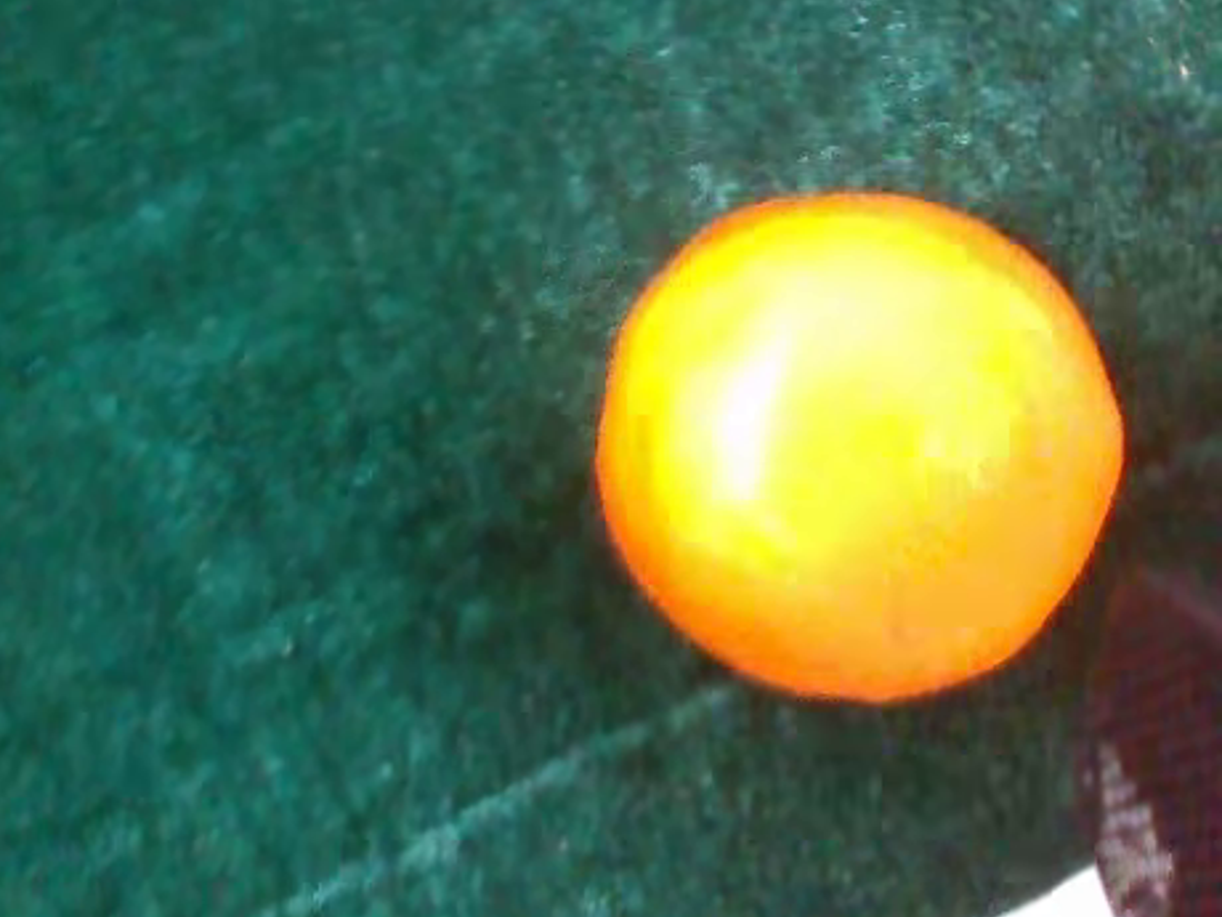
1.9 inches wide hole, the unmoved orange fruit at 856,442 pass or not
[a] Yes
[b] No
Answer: [b]
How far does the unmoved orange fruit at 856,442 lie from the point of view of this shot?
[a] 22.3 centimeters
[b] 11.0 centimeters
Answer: [a]
